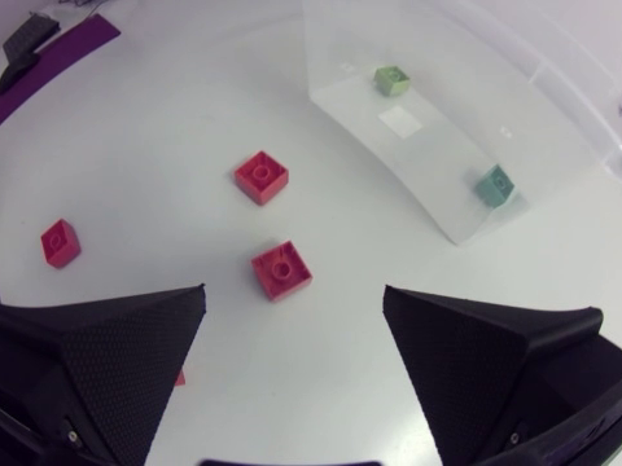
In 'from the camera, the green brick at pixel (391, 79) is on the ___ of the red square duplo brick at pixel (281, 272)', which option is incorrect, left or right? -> left
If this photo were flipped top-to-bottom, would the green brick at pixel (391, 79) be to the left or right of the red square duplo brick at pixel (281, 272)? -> right
